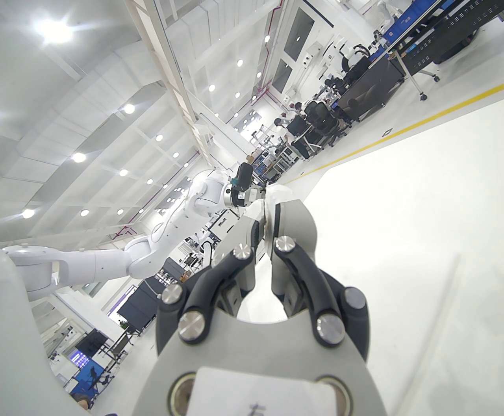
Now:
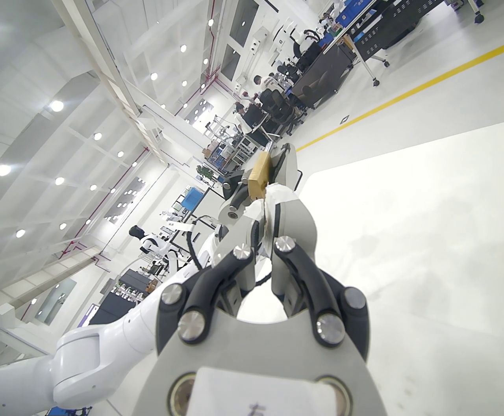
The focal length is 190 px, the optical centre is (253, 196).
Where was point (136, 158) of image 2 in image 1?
[188, 160]
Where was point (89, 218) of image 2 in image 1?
[142, 207]
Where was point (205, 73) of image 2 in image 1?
[257, 86]
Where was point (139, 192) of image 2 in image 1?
[186, 190]
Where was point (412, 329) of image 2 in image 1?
[354, 250]
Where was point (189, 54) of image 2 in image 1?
[244, 68]
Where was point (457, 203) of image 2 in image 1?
[408, 174]
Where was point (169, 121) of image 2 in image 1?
[220, 128]
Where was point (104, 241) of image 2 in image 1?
[151, 230]
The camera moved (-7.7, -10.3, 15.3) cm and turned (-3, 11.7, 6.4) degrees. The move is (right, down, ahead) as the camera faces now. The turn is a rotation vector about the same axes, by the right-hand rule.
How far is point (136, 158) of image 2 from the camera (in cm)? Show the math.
Same point in image 1: (188, 160)
Lens distortion: small
Without the rotation = (188, 160) rotated by (3, -11.7, -6.4) degrees = (135, 156)
Shift in y = 156 − 158 = -2 px, too small to triangulate
Depth ≈ 577.0 cm
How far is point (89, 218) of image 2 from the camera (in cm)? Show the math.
Same point in image 1: (142, 207)
Lens distortion: too large to triangulate
Depth ≈ 545.6 cm
